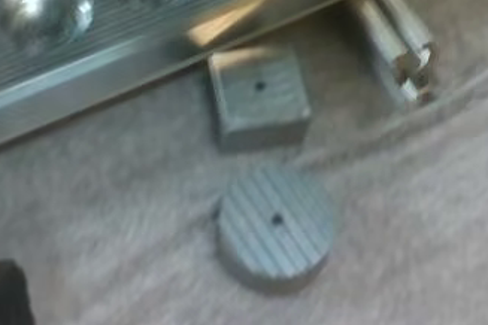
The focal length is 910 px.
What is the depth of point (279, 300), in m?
0.39
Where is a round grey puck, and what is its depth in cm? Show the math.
Position in the image: (275, 218)
Endpoints: (276, 164), (276, 292)
Span in the image = 292 - 164 = 128 px
Actual span ≈ 5.3 cm
Depth = focal length · actual span / span in the image = 910 · 5.3 / 128 = 37.7 cm
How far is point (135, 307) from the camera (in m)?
0.39
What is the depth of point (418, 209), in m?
0.42
